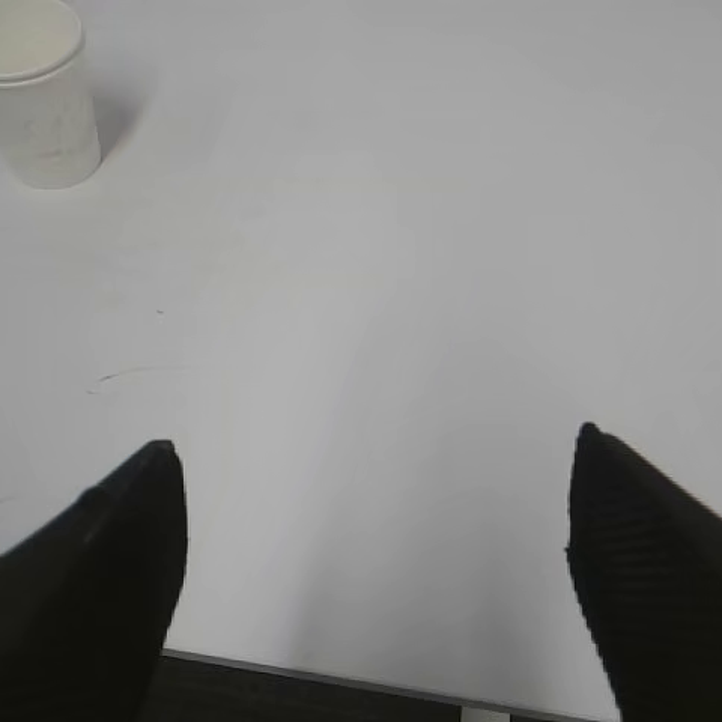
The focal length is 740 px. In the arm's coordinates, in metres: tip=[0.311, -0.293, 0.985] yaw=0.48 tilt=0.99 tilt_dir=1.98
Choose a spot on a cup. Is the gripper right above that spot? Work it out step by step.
Cup: at (27, 94)
Going straight down, the gripper lands at: (314, 681)
Gap right in the picture ~ -0.160 m
Gap up in the picture ~ 0.269 m
Picture right, in the arm's axes = (cos(yaw), sin(yaw)) = (cos(0.48), sin(0.48)) = (0.887, 0.462)
Picture up, in the arm's axes = (-sin(yaw), cos(yaw)) = (-0.462, 0.887)
Move = gap right * picture right + gap up * picture up = -0.160 * (0.887, 0.462) + 0.269 * (-0.462, 0.887) = (-0.266, 0.165) m
New position = tip + move = (0.311, -0.293) + (-0.266, 0.165) = (0.045, -0.128) m
Length of the move = sqrt((-0.266)**2 + 0.165**2) = 0.313 m
Lined up (within 0.02 m)? 0.313 >= 0.02, so no
